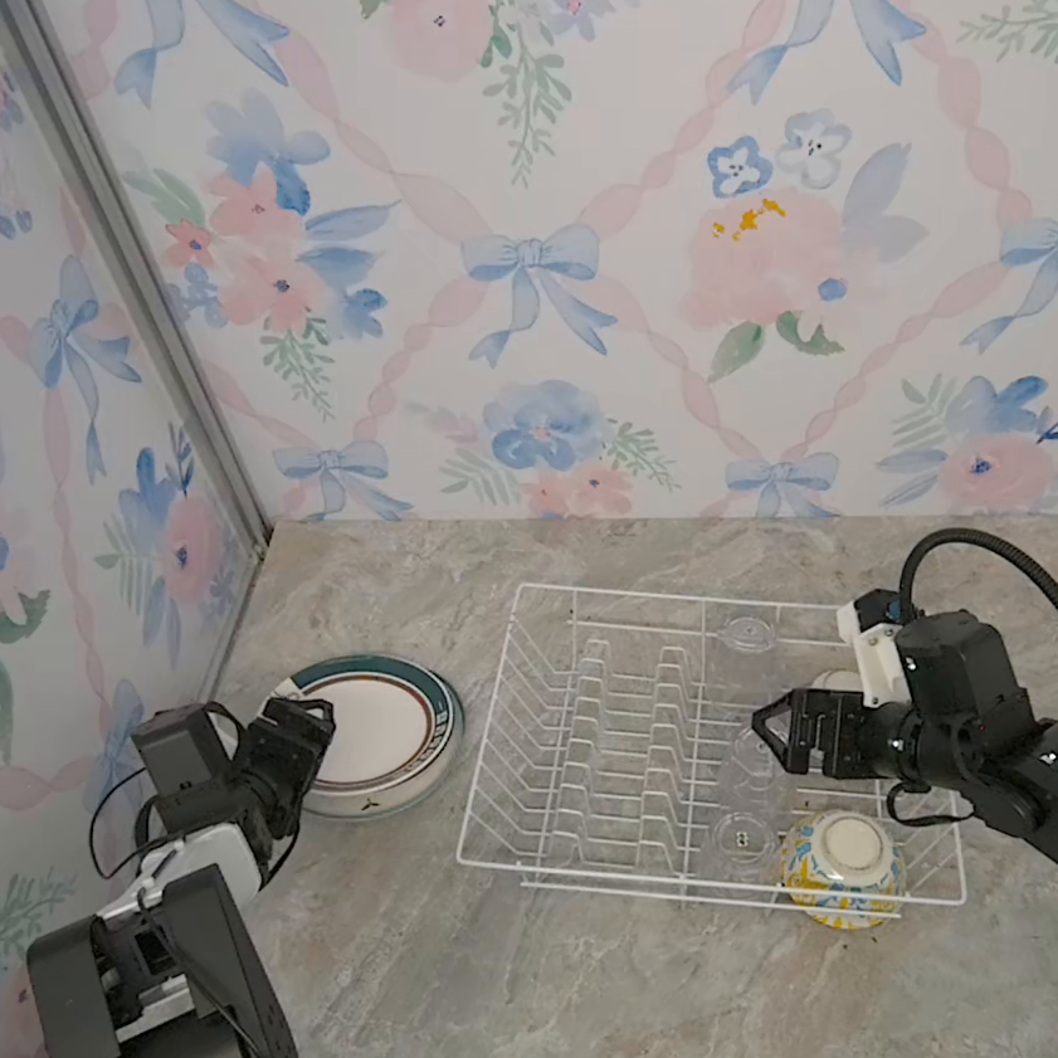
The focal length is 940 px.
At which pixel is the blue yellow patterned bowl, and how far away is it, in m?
(844, 868), 0.859 m
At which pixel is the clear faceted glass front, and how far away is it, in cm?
(742, 842), 83.7 cm
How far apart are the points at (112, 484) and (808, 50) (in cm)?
78.3
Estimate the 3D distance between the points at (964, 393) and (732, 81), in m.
0.444
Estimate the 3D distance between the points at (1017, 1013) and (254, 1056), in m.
0.674
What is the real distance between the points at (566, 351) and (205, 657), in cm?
58.1
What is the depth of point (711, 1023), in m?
0.846
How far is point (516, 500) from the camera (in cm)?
122.6
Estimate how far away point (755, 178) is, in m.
0.912
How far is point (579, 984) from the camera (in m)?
0.868
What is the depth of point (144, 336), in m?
0.996
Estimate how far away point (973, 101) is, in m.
0.856
